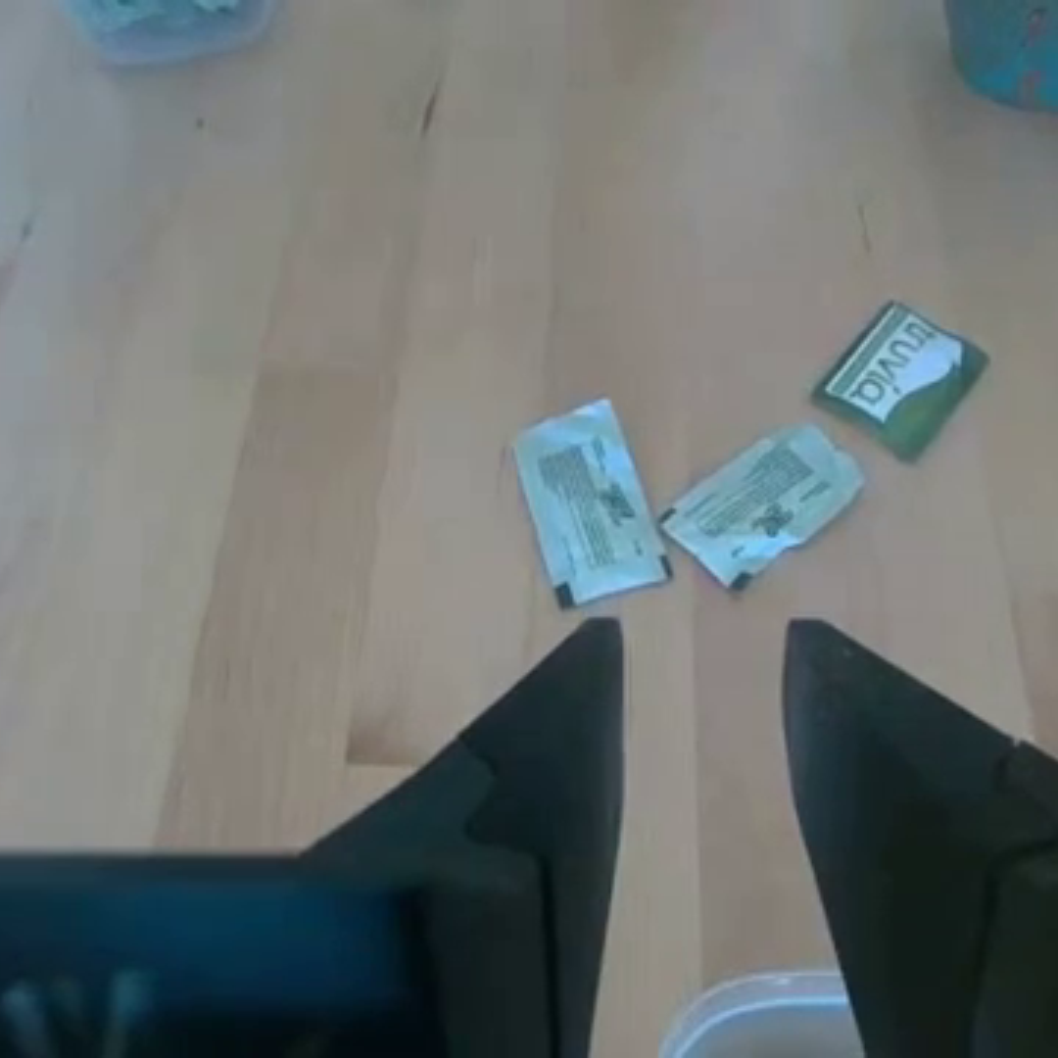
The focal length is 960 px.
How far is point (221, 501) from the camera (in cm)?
29.1
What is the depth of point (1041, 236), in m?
0.346
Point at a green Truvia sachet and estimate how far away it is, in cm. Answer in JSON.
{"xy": [894, 386], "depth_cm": 31.1}
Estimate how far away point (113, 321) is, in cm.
32.2
